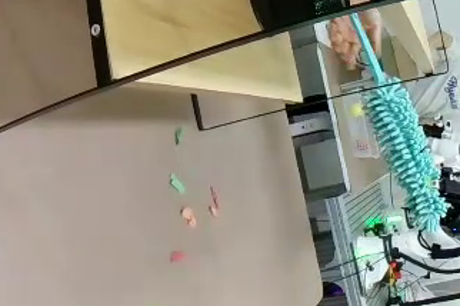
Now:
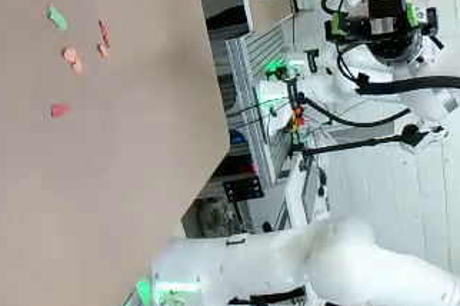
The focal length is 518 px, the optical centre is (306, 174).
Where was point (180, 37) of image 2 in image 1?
[278, 203]
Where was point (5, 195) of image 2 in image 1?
out of view
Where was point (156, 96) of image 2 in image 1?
[256, 250]
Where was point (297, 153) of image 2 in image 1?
out of view
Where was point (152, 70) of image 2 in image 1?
[253, 228]
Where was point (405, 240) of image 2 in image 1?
out of view
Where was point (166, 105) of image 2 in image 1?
[265, 258]
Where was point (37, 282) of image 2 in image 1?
out of view
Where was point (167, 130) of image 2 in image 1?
[265, 279]
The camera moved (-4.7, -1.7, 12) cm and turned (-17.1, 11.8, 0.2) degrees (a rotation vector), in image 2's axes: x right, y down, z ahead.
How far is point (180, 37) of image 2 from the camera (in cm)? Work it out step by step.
In image 1: (278, 203)
Lens distortion: too large to triangulate
Depth ≈ 80.3 cm
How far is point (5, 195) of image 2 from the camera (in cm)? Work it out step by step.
In image 1: out of view, so can't triangulate
Depth ≈ 37.2 cm
